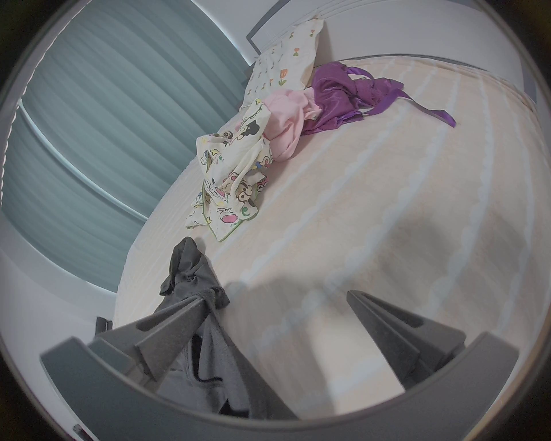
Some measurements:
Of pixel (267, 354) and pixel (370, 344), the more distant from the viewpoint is pixel (267, 354).
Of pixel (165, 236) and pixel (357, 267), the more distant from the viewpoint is pixel (165, 236).
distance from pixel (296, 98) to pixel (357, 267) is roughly 300 mm
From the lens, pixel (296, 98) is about 233 mm away.
